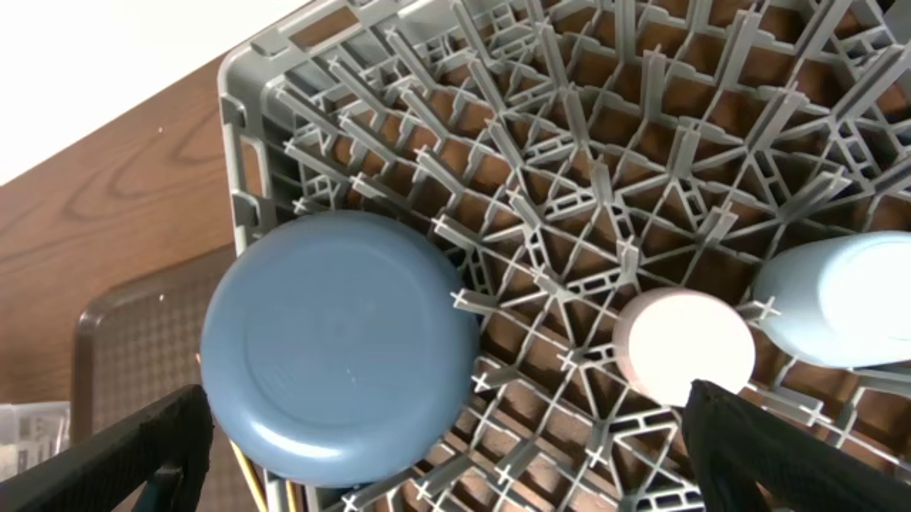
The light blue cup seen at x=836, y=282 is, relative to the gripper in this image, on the right.
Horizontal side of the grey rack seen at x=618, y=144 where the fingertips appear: left
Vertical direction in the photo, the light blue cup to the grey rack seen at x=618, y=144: up.
